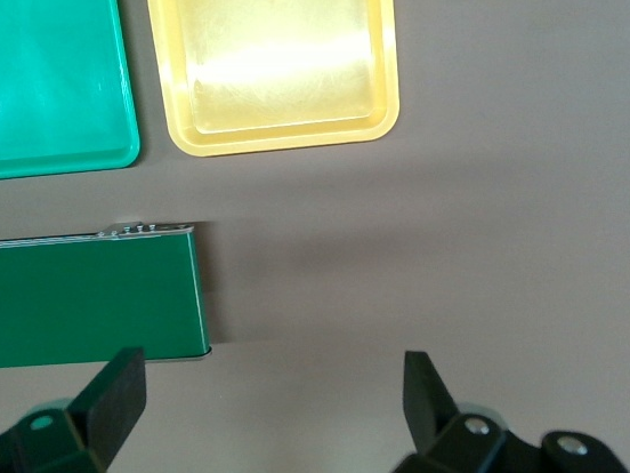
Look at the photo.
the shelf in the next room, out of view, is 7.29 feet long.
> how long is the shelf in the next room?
it's 7.29 feet long.
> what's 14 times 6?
it's 84
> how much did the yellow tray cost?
i can't tell its price from the photo.
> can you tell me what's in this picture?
a green tray, a yellow tray and a dark green box-like object with a metallic top edge sit on a plain grey surface, with black gripper fingers at the bottom.
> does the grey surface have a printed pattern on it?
no, it looks plain, with just some soft shadows and reflections.
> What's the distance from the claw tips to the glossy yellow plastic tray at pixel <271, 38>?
about 426 mm
